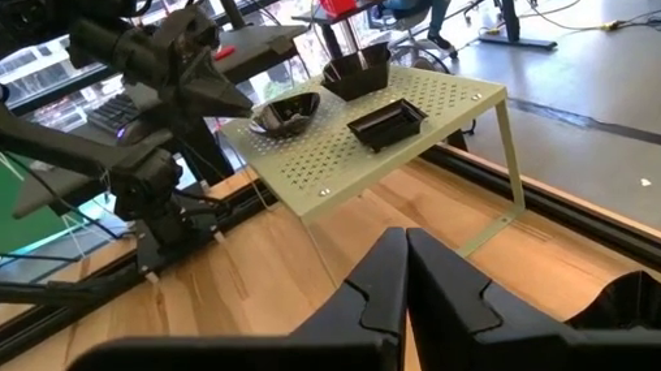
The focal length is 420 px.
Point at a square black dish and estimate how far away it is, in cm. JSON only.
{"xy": [380, 129], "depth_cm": 37.7}
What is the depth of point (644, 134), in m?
1.88
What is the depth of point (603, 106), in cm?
217.2
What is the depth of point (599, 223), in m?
0.40
